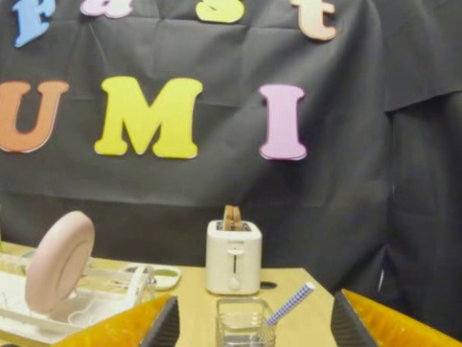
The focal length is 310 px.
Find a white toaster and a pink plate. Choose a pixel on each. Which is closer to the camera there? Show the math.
White toaster: at (234, 245), depth ≈ 64.2 cm
Pink plate: at (59, 260), depth ≈ 35.0 cm
Compare the depths: 35.0 < 64.2
Answer: pink plate
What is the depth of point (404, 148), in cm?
103.6
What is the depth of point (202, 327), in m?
0.460
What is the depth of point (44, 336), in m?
0.285
